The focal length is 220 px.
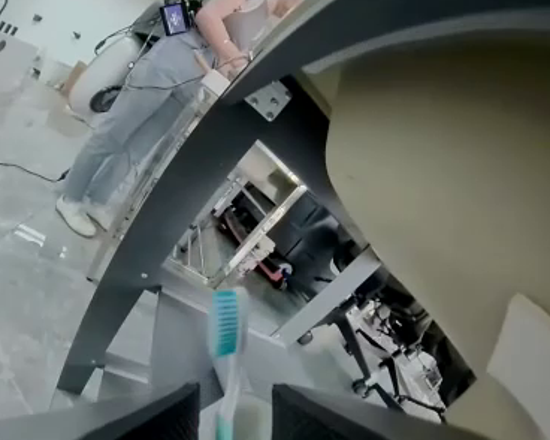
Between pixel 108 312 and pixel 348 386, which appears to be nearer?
pixel 108 312

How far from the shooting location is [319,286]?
1128mm

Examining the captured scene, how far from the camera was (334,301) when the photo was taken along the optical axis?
0.406 meters

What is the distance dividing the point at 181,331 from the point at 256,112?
28.0cm

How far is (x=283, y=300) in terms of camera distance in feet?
3.432

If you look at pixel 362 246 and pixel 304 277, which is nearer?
pixel 362 246

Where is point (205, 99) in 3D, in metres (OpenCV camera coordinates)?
(-0.178, -0.340, 0.600)

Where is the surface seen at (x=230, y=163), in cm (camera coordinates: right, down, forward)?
(-4.9, -6.6, 26.2)

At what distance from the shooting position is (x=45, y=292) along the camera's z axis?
1.420 ft

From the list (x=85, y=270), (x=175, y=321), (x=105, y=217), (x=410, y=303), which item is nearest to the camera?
(x=175, y=321)

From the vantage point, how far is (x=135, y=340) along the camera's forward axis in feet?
1.778

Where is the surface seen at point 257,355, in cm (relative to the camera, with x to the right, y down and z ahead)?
(-2.2, 21.9, 32.5)

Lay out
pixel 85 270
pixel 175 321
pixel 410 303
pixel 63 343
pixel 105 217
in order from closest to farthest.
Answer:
pixel 175 321
pixel 63 343
pixel 85 270
pixel 410 303
pixel 105 217

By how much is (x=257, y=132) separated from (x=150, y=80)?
74.9 cm

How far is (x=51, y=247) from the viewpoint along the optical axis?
57.0 centimetres

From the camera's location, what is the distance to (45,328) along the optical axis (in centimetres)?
35.7

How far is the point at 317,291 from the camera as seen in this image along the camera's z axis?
1.130m

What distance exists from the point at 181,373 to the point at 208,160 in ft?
0.797

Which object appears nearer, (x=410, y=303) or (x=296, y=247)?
(x=410, y=303)

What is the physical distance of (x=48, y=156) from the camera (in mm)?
996

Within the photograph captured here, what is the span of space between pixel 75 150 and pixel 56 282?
1.302m

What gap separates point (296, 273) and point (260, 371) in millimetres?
856

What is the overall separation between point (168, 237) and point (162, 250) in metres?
0.021
